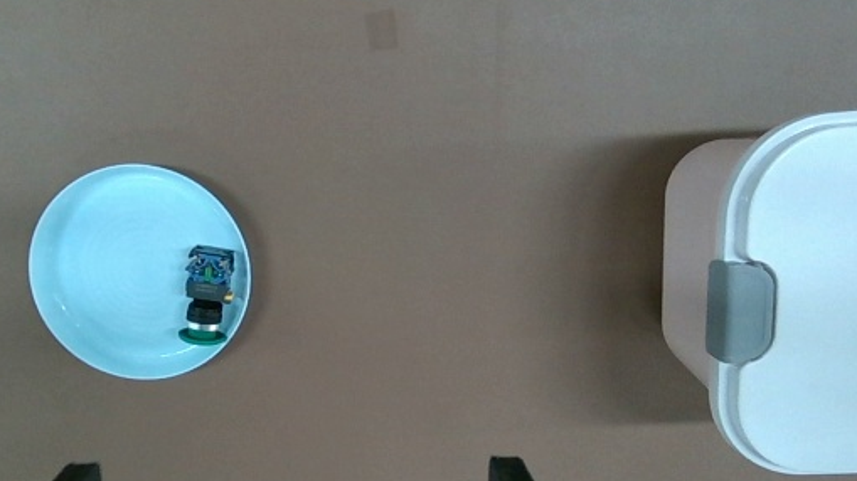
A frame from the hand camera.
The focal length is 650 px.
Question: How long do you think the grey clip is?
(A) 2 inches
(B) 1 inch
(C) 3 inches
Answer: (C)

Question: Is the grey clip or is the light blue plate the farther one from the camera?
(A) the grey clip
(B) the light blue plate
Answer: (B)

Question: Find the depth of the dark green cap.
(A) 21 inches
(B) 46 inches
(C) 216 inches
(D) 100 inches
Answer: (A)

